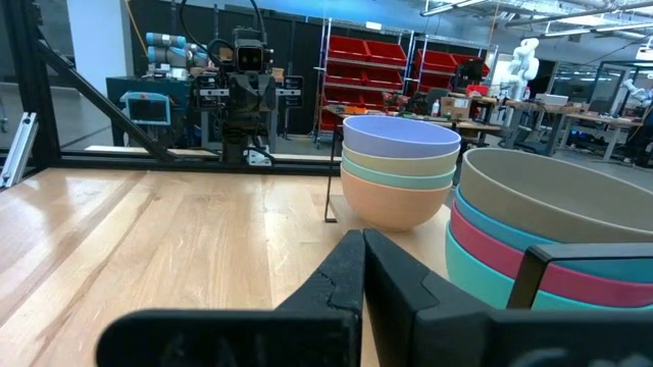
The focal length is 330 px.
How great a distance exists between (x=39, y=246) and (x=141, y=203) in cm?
15.7

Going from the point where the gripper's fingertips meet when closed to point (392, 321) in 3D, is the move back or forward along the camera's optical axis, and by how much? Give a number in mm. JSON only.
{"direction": "back", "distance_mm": 38}

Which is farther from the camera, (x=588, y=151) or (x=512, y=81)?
(x=588, y=151)

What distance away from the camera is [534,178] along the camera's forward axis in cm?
30.6

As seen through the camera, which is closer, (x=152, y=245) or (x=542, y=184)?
(x=542, y=184)

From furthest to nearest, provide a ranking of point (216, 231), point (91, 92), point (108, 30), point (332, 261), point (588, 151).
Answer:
point (588, 151)
point (108, 30)
point (91, 92)
point (216, 231)
point (332, 261)

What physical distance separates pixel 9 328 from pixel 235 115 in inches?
19.42

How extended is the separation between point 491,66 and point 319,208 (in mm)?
5355

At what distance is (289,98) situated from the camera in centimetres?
62.6

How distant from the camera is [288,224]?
0.532 meters

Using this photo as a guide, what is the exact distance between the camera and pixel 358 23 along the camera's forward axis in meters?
4.549

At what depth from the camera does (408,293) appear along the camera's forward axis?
0.064 meters

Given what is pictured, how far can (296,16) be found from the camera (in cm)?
442.9

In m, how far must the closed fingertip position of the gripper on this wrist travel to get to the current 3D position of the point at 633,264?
0.145

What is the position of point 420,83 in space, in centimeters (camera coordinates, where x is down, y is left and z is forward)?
(-150.9, -136.8, 484.3)

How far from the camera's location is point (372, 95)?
15.152ft

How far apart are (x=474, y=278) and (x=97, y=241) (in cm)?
45.2

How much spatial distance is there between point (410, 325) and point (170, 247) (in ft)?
1.443

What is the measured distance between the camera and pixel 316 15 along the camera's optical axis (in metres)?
4.563

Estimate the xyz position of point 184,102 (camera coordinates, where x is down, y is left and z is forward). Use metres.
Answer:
(-0.662, 1.144, 2.614)

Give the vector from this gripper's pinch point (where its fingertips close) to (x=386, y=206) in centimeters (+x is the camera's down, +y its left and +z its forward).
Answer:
(0.6, -5.7, 27.3)

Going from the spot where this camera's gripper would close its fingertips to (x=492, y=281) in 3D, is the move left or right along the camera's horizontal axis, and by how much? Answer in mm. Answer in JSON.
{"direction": "right", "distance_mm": 103}

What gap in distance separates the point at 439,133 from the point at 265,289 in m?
0.299

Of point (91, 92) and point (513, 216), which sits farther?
point (91, 92)

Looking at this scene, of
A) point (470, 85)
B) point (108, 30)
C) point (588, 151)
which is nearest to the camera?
point (108, 30)

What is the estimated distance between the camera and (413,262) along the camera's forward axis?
0.078 meters

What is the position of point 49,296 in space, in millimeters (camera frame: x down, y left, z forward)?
(111, 280, 328)
